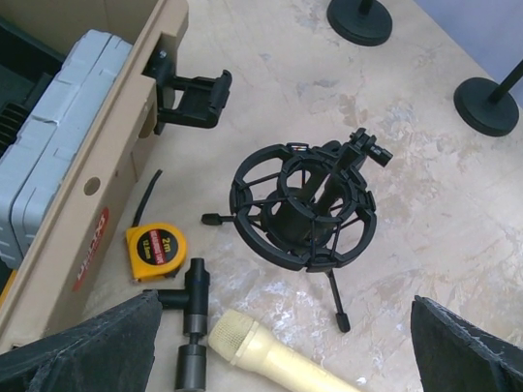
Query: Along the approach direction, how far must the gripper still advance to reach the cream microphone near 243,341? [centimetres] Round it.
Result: Around 10 centimetres
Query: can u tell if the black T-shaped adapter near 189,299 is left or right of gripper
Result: Left
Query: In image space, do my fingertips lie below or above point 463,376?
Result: Above
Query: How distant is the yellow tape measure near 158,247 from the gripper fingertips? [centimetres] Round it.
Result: Around 31 centimetres
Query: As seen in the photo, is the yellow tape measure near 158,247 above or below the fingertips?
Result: Above
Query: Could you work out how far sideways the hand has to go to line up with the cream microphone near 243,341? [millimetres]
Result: Left 51 millimetres
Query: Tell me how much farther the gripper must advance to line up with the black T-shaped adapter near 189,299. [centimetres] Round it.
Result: Around 14 centimetres
